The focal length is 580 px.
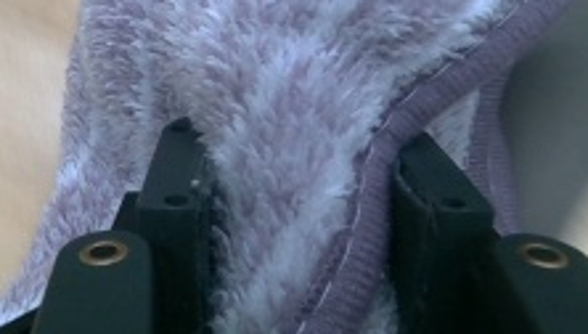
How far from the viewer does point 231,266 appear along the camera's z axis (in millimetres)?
85

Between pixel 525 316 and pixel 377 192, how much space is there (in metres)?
0.030

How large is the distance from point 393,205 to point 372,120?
0.044 ft

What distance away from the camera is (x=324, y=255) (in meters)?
0.083

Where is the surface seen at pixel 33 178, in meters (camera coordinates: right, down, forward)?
(-0.057, 0.003, 0.121)

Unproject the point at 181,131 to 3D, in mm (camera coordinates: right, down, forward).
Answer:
(-19, -6, 97)

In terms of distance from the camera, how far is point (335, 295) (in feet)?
0.271

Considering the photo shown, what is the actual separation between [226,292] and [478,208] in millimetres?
37

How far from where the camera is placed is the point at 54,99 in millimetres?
127

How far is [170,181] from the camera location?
82mm

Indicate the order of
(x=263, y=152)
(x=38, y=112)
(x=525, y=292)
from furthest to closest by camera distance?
(x=38, y=112) > (x=263, y=152) > (x=525, y=292)

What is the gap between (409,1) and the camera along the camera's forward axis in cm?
9.4

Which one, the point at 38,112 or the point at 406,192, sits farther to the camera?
the point at 38,112

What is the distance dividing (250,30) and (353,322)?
0.157ft

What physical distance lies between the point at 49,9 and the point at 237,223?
9.5 cm

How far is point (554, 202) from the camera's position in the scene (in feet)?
0.441

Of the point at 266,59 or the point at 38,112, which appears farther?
the point at 38,112

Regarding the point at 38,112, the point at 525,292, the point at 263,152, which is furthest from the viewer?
the point at 38,112

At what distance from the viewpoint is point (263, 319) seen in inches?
3.23

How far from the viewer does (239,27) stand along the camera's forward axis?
94 millimetres

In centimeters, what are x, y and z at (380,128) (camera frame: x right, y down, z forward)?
(1.3, -0.6, 9.2)
